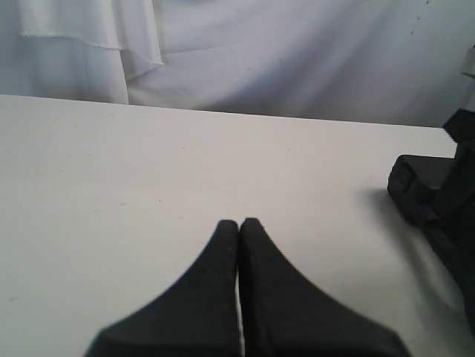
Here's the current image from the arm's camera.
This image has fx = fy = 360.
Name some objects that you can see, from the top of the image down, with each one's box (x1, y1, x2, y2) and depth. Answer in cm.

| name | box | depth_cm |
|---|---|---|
| white curtain | [19, 0, 162, 103] | 81.7 |
| white curtain | [128, 0, 475, 126] | 85.7 |

